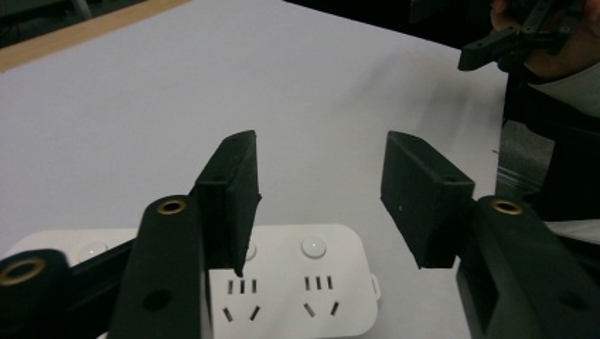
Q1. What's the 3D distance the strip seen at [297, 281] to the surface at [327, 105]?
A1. 0.221 meters

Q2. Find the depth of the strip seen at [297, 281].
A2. 0.174 meters

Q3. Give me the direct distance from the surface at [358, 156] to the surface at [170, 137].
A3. 0.179 meters

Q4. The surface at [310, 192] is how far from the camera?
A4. 0.257 meters

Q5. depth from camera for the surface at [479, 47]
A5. 0.232 meters

